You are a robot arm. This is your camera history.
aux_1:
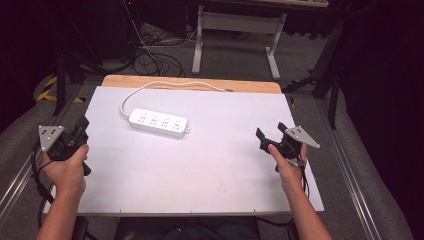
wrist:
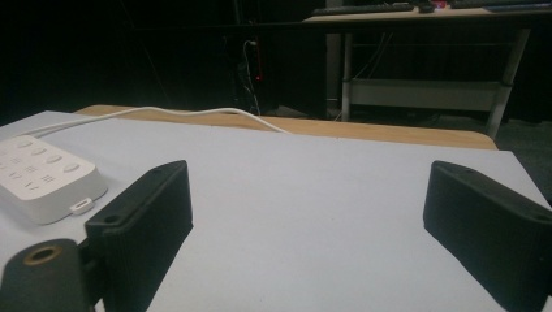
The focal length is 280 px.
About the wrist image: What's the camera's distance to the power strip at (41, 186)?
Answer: approx. 27 centimetres
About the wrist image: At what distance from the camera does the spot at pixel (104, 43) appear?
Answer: approx. 126 centimetres
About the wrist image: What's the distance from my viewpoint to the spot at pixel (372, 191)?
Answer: approx. 28 centimetres
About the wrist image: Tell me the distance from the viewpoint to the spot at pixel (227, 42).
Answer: approx. 161 centimetres
